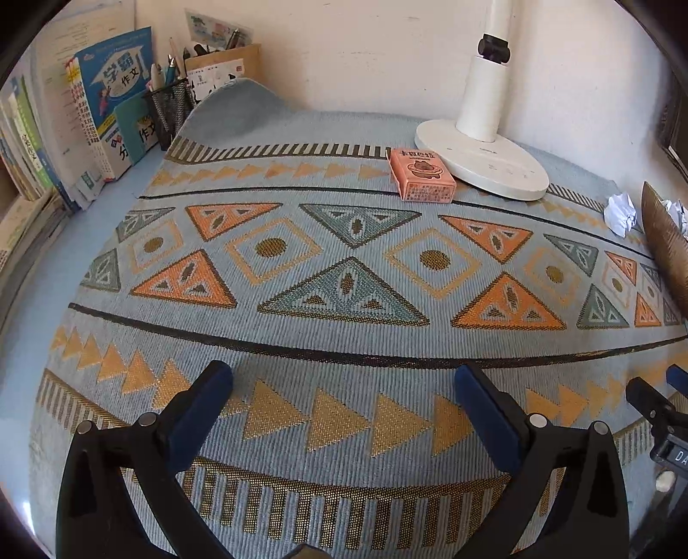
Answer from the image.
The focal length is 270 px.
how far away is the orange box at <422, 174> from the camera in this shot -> 17.3 cm
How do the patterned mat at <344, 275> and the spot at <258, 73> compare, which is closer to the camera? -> the patterned mat at <344, 275>
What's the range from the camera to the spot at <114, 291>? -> 13.8 cm
